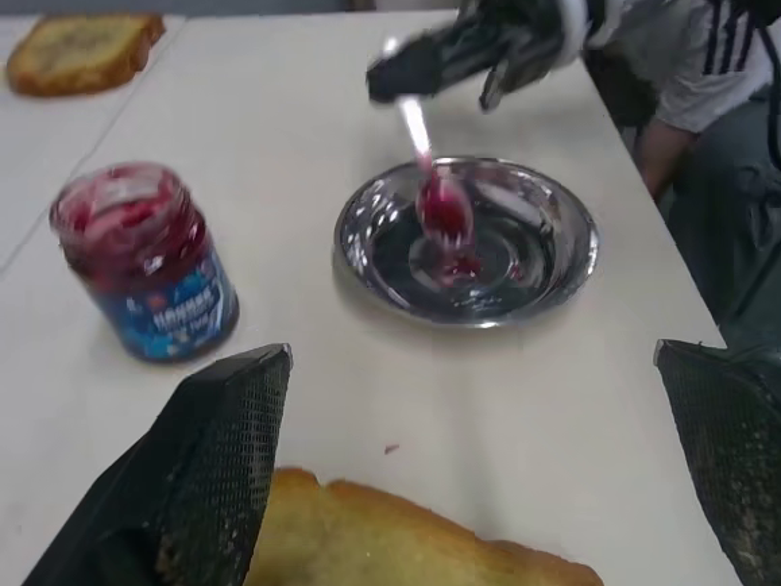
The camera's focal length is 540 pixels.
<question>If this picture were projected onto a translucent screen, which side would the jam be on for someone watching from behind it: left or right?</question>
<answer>right</answer>
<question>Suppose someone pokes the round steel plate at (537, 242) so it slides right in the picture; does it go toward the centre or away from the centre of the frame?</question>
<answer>away from the centre</answer>
